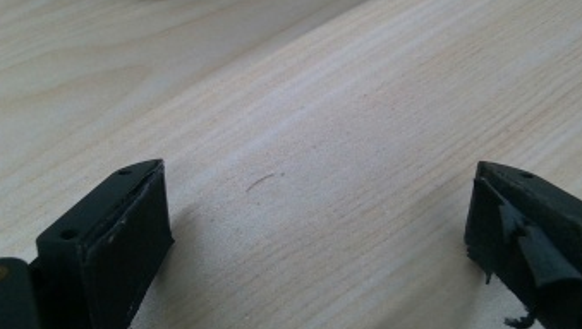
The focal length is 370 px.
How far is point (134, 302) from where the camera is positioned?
0.075 meters

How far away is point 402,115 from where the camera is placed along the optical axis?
12.1cm

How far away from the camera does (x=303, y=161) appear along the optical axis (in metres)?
0.113

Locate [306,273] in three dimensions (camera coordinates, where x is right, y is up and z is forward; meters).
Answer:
(0.004, -0.029, 0.098)

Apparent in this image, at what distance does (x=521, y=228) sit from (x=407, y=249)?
0.036 m

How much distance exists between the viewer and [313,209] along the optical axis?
106 millimetres

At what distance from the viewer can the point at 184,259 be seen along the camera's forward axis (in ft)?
0.325

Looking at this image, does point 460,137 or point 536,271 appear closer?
point 536,271

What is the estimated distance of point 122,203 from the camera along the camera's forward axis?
73 millimetres

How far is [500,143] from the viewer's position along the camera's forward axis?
0.382 ft

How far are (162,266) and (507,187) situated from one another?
0.275 ft

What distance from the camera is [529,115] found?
0.121 m

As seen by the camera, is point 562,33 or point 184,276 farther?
point 562,33

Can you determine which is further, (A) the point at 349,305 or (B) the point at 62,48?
(B) the point at 62,48

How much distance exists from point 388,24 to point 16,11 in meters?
0.145

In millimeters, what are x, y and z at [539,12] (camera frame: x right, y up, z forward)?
(96, 59, 144)

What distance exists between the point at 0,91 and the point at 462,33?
6.51 inches

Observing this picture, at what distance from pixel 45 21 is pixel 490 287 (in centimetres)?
17.5

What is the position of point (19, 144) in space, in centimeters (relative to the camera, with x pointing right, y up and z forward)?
(-8.6, 0.6, 11.5)

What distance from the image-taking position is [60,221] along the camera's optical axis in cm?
6.5

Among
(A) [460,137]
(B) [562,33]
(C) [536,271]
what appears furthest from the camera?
(B) [562,33]

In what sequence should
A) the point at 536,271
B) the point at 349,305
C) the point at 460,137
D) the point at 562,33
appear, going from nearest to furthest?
the point at 536,271
the point at 349,305
the point at 460,137
the point at 562,33

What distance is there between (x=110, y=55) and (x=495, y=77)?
136 millimetres
